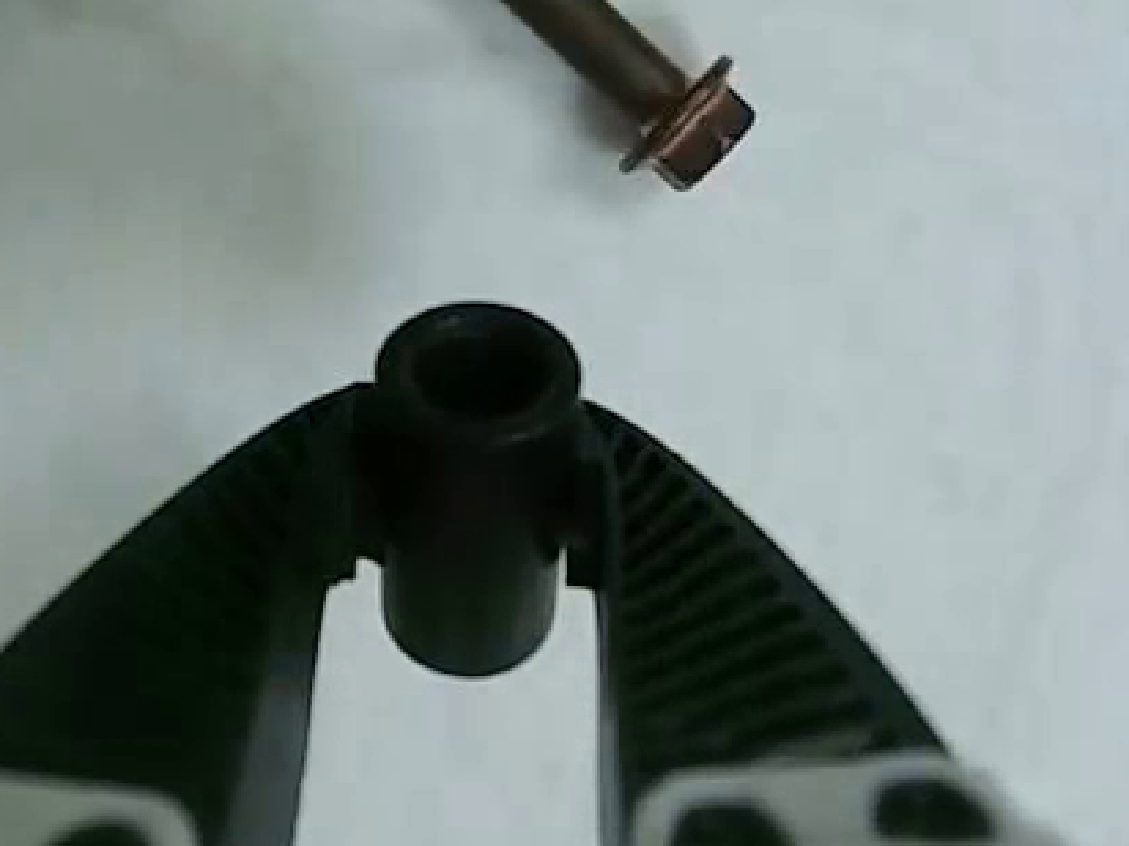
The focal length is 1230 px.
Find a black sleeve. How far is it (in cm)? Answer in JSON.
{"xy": [480, 464], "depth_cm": 11.8}
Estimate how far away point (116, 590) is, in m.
0.100
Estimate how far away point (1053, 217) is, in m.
0.177
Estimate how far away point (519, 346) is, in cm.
13.0
